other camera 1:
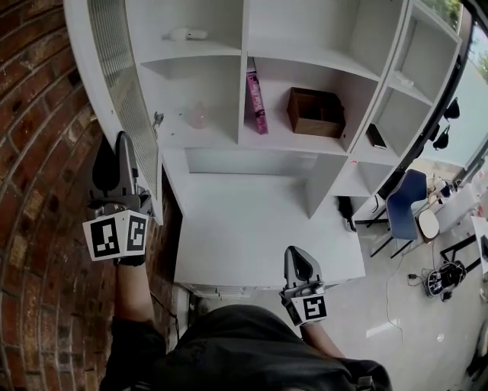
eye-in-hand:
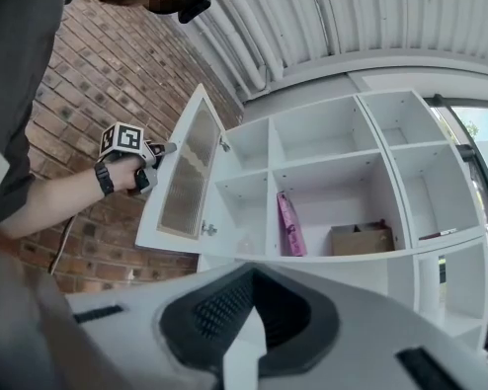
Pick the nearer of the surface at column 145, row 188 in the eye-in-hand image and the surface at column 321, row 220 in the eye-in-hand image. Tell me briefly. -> The surface at column 145, row 188 in the eye-in-hand image, I think.
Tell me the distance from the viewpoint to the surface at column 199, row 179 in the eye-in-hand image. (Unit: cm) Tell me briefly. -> Its depth is about 57.9 cm.
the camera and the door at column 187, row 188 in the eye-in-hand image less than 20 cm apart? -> no
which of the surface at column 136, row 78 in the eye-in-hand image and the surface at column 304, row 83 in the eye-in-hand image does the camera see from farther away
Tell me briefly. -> The surface at column 304, row 83 in the eye-in-hand image is farther.
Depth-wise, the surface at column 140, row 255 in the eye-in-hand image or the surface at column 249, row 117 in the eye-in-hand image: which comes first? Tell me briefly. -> Going with the surface at column 140, row 255 in the eye-in-hand image.
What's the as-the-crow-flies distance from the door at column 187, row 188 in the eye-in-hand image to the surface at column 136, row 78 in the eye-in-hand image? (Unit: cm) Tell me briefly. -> The distance is about 55.4 cm.
